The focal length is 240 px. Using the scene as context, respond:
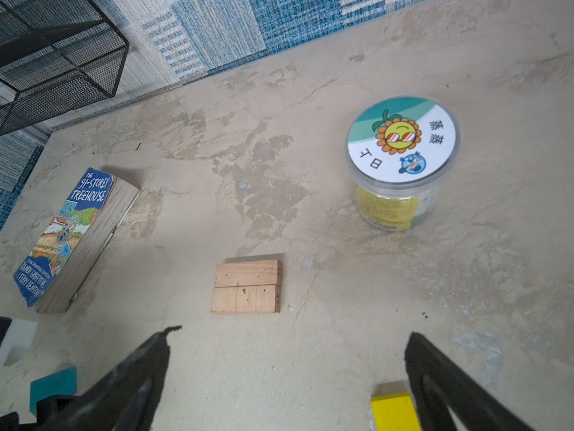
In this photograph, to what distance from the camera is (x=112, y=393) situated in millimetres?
67

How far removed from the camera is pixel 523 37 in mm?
278

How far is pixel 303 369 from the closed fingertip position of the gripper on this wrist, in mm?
155

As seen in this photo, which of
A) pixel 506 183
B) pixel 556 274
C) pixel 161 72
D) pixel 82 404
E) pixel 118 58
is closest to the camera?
pixel 82 404

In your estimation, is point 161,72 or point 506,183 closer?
point 506,183

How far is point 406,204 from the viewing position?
0.195 metres

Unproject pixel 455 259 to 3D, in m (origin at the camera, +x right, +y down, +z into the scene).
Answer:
(0.152, 0.037, 0.218)

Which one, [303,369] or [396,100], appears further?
[303,369]

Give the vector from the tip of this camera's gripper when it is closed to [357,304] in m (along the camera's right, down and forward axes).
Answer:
(0.068, 0.029, 0.136)

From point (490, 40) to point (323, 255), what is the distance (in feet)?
1.049

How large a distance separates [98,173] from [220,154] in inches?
8.69

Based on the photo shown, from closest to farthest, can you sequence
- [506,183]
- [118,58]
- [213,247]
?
[506,183] → [213,247] → [118,58]

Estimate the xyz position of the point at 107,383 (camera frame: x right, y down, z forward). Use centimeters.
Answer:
(-5.1, 4.4, 6.9)

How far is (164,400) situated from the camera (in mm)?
257

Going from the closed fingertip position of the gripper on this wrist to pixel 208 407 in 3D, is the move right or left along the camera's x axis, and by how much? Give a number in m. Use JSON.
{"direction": "left", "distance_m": 0.077}

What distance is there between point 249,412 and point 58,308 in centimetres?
31.2

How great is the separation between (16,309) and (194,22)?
534 mm

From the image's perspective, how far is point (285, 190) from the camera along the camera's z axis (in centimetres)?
30.7

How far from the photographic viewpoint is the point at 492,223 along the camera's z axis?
0.719ft

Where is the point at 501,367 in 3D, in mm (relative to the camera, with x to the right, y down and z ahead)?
(162, 107, 183)

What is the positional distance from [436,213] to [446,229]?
17 mm

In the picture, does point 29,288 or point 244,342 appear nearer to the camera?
point 244,342

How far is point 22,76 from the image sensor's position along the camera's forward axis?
0.506 meters

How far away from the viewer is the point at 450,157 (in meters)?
0.167

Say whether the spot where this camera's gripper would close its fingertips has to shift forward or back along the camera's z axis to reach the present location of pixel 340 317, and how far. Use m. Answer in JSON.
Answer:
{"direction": "forward", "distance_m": 0.137}

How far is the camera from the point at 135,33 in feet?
1.434

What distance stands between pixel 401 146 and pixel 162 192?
13.63 inches
